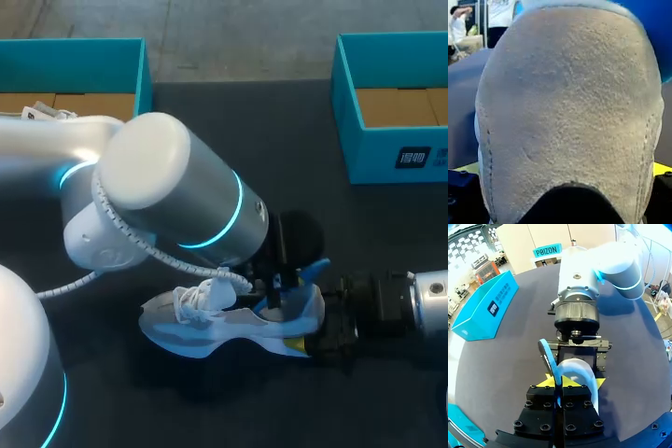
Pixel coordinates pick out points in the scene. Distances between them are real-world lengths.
measured distance the spot at pixel x=663, y=93 to the spot at pixel x=452, y=57:
3.955 metres
the spot at pixel x=453, y=145 depth from viewpoint:
0.187 metres
less depth (the spot at pixel x=470, y=136 vs the spot at pixel x=513, y=4):
The spot at pixel x=470, y=136
distance to the spot at pixel x=452, y=57 minus distance to the spot at pixel x=516, y=207:
3.301 metres
the spot at pixel x=663, y=93 distance from viewpoint:
0.324 metres
lens-to-spot at pixel x=506, y=3 distance:
2.524 metres
Euclidean distance the spot at pixel x=513, y=4 to the spot at pixel x=506, y=3:
0.124 metres
